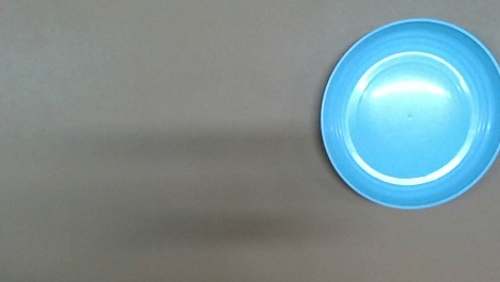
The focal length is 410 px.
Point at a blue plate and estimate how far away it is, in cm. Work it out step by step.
Pixel: (416, 103)
Opposite edges: (414, 19), (414, 208)
Size in the image = 208 − 19 = 189 px
Actual size ≈ 19.6 cm
Distance from the camera = focal length × actual size ÷ size in the image = 410 × 19.6 ÷ 189 = 42.5 cm
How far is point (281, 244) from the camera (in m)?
0.497
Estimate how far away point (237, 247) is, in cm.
50.0
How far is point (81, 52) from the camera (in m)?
0.451
